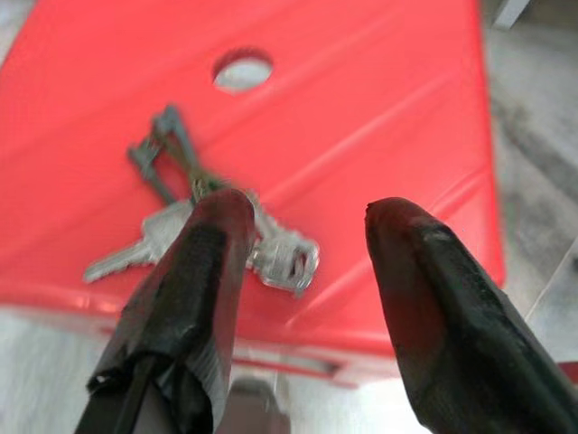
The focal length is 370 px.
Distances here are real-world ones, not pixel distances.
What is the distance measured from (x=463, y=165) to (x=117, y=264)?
0.527ft

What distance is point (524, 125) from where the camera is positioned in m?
0.712

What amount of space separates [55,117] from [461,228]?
0.202 metres

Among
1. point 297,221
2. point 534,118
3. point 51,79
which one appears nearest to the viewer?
point 297,221

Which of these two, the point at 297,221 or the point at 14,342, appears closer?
the point at 297,221

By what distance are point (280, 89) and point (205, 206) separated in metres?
0.121

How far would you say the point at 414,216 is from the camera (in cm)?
8.0

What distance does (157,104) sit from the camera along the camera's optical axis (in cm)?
18.7

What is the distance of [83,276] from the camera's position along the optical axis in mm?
152

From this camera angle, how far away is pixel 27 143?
0.585 ft

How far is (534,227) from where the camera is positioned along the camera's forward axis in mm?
632

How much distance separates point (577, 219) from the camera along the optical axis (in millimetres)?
637

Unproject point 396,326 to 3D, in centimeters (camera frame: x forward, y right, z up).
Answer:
(8.2, 2.4, -2.6)

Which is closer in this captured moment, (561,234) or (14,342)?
(14,342)

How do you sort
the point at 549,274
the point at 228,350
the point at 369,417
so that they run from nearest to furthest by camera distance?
the point at 228,350 < the point at 369,417 < the point at 549,274

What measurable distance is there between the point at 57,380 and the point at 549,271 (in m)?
0.789

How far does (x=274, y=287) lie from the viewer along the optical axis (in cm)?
15.1

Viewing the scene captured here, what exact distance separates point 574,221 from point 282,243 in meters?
0.695

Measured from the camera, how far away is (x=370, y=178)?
170 millimetres

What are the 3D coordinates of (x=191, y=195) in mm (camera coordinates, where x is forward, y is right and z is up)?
(163, -43, 7)

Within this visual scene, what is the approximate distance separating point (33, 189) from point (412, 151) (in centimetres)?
17.8

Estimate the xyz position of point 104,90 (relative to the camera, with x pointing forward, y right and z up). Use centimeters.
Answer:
(19.0, -9.7, 6.3)

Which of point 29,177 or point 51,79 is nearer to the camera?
point 29,177
